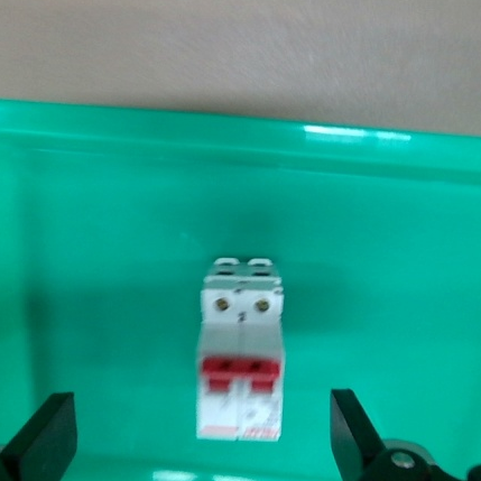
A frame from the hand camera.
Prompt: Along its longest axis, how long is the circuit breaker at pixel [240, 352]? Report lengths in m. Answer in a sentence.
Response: The overall length of the circuit breaker at pixel [240, 352] works out to 0.083 m.

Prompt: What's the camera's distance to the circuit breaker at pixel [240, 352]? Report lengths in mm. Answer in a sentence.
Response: The circuit breaker at pixel [240, 352] has a depth from the camera of 175 mm.

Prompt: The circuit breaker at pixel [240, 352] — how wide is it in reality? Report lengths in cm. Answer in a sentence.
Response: The true width of the circuit breaker at pixel [240, 352] is 3.4 cm.

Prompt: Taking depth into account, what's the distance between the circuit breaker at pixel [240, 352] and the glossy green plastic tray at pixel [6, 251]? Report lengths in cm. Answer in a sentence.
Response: As the crow flies, the circuit breaker at pixel [240, 352] to the glossy green plastic tray at pixel [6, 251] is 14.1 cm.

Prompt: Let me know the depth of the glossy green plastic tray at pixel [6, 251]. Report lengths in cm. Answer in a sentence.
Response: The glossy green plastic tray at pixel [6, 251] is at a depth of 23.0 cm.

